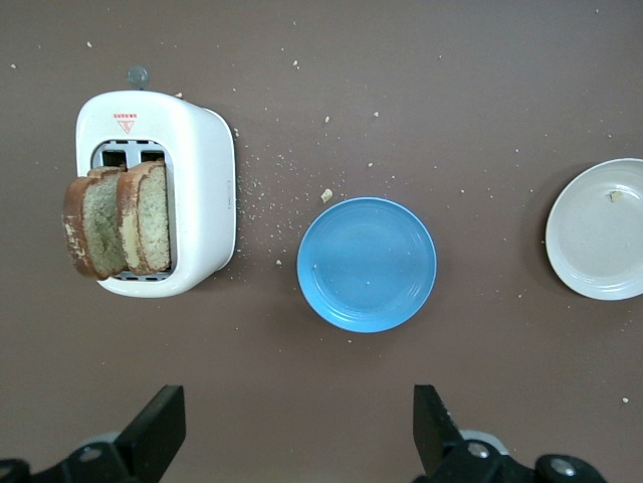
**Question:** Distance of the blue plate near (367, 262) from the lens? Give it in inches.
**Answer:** 22.5 inches

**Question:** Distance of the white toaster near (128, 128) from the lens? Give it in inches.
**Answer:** 15.5 inches

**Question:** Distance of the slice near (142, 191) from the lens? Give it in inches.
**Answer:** 13.8 inches

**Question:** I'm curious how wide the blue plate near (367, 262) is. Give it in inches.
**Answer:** 7.7 inches

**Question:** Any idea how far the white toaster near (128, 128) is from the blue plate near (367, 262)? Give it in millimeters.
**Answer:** 347 millimeters

